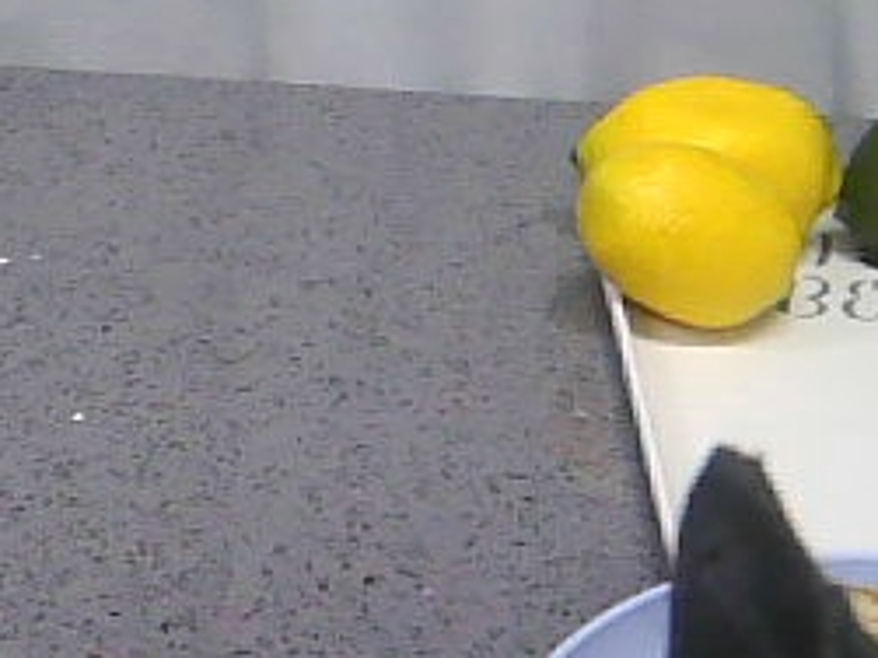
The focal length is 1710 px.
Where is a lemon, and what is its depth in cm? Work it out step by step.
Location: (687, 232)
Opposite edges: (612, 156), (763, 307)
Apparent span = √((763 − 612)² + (307 − 156)²) = 214 px
Physical span ≈ 6.9 cm
Depth = focal length × physical span / apparent span = 1710 × 6.9 / 214 = 55.1 cm
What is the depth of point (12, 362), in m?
0.546
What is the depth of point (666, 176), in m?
0.550
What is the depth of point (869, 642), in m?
0.094
